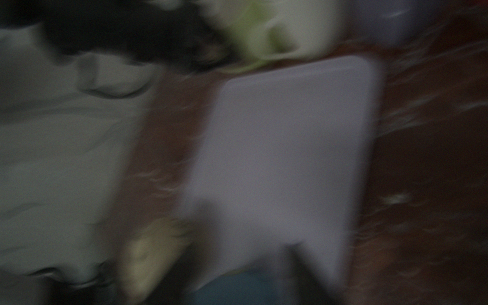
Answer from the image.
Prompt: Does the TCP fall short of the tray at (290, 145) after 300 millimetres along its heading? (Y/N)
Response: N

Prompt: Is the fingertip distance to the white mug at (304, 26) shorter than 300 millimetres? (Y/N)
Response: Y

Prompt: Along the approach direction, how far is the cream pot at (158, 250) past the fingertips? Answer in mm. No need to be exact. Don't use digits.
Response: seventy-four millimetres

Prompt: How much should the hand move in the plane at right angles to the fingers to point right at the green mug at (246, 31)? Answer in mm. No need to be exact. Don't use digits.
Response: right: sixteen millimetres and up: one hundred twenty-two millimetres

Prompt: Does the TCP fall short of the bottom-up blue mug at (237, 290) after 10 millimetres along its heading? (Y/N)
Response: Y

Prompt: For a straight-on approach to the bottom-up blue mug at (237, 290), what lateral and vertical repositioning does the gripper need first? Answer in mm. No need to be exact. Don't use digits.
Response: right: one millimetre and down: ninety millimetres

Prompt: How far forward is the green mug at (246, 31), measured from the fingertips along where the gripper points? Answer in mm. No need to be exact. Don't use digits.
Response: two hundred twenty-two millimetres

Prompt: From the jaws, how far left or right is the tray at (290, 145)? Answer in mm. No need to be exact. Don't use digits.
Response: right: seventy-three millimetres

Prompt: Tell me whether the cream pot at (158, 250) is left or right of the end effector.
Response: left

